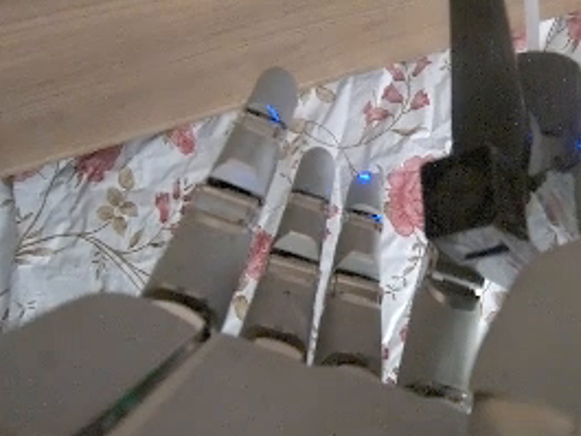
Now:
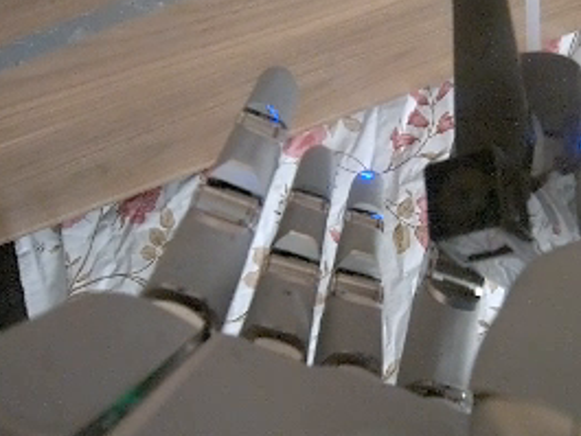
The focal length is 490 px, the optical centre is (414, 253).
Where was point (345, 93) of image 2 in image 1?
[317, 59]
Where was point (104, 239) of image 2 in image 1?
[58, 196]
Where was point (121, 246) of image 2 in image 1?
[77, 204]
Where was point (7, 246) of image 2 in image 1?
out of view
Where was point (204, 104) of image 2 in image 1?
[168, 55]
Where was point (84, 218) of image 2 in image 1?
[38, 172]
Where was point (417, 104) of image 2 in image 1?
[393, 78]
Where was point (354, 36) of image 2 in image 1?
out of view
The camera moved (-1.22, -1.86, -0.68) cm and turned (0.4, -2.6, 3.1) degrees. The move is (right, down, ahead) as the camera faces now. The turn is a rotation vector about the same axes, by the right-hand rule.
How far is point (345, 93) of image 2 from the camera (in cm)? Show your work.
In image 1: (317, 59)
Lens distortion: small, but non-square pixels can throw off triangulation
Estimated depth ≈ 49.5 cm
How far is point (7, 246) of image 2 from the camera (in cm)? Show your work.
In image 1: out of view, so can't triangulate
Estimated depth ≈ 57.2 cm
